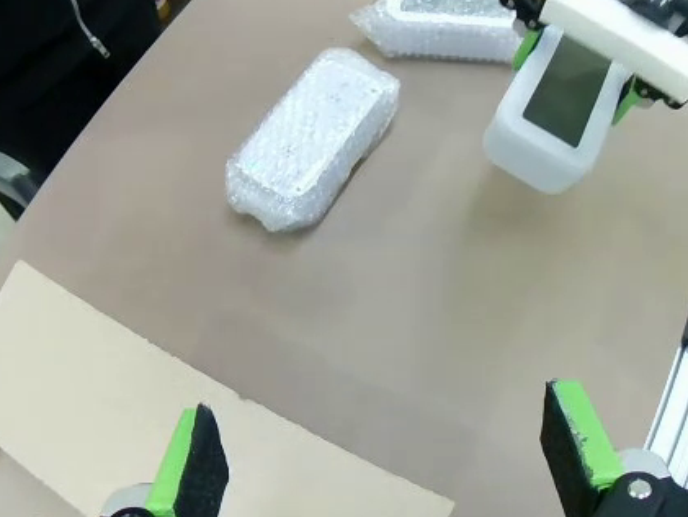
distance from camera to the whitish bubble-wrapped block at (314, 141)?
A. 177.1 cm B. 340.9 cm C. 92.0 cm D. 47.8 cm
D
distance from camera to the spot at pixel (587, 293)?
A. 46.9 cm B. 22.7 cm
A
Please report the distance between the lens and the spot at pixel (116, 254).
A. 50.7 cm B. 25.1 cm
A
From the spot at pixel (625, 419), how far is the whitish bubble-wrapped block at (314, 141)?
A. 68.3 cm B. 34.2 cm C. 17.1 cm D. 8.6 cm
B
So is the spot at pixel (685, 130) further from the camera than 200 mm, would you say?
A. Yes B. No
A
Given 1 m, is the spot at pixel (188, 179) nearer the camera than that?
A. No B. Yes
B
